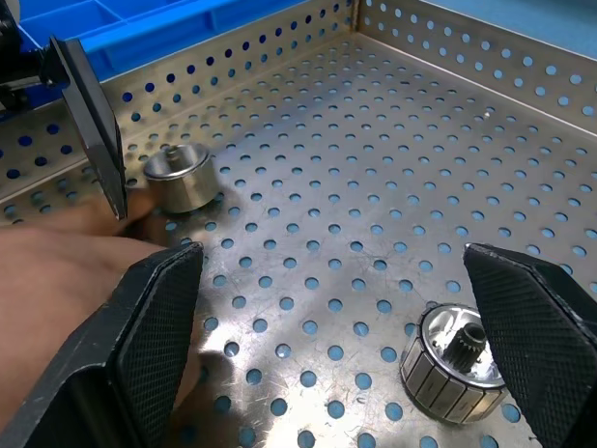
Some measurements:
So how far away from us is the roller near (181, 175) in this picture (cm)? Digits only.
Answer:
18.5
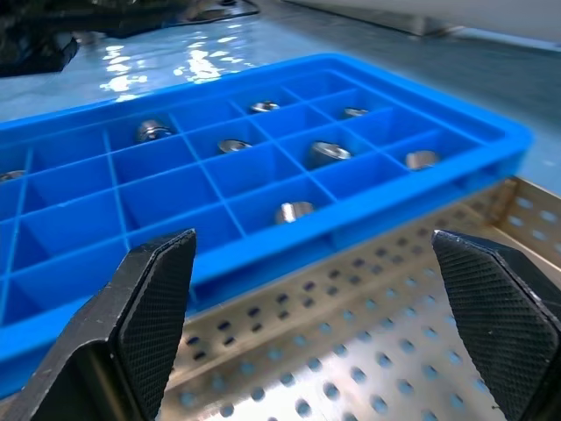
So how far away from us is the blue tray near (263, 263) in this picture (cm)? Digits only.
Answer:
15.3
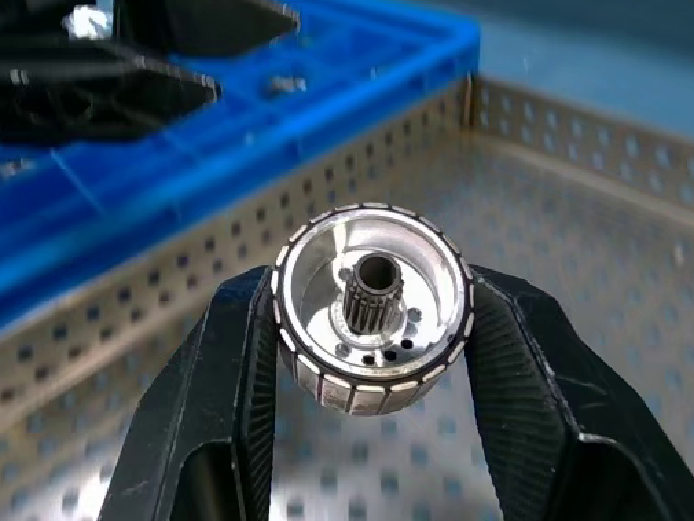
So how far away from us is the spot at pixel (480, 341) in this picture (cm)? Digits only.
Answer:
8.8
